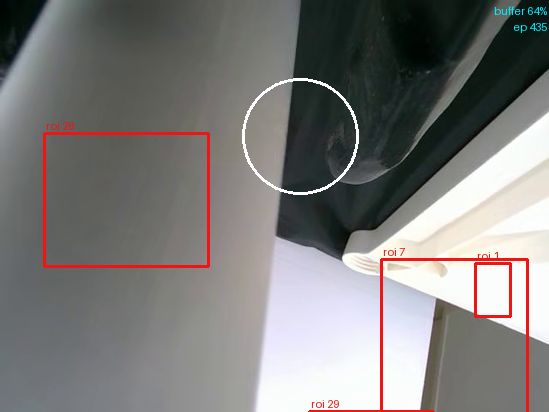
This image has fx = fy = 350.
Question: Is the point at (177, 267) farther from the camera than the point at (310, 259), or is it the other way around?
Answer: I think the point at (310, 259).

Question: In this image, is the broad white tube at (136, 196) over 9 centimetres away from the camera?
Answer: no

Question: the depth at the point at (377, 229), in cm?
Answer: Its depth is about 43.4 centimetres.

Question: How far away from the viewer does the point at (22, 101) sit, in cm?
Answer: The point at (22, 101) sits about 5.3 centimetres away.

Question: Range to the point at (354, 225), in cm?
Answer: Estimated at 47.2 centimetres.

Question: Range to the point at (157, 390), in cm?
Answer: Looks like 4.1 centimetres.

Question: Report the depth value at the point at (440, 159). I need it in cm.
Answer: The depth is 29.9 centimetres.

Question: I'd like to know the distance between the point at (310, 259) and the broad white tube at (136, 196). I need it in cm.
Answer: Somewhere around 49.1 centimetres.

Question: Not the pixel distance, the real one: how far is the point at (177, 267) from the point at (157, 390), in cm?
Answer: Approximately 1.5 centimetres.

